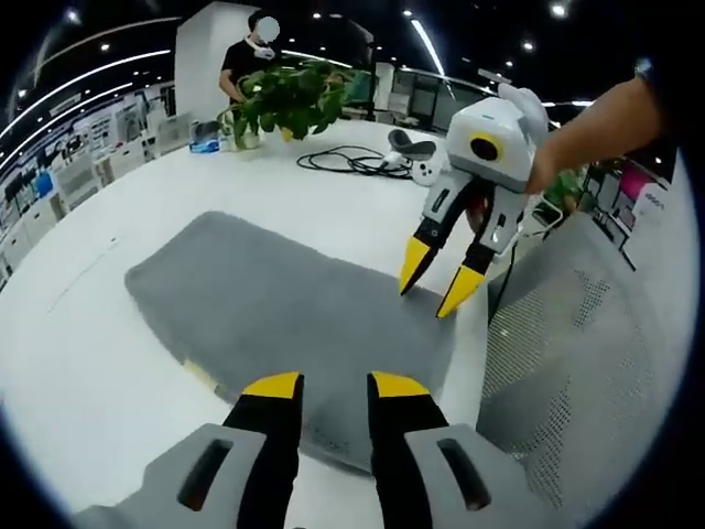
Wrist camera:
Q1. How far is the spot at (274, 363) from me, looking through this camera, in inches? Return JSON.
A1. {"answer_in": 7.1}

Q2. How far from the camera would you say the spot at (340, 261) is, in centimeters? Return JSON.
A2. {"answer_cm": 28.5}

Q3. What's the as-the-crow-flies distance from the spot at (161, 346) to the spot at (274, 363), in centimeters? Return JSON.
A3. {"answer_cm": 12.2}

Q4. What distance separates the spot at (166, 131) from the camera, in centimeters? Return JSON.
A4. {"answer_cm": 160.6}

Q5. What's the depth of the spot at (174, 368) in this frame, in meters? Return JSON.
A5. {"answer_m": 0.156}

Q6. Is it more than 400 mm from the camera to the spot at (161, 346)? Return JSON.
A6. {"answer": false}

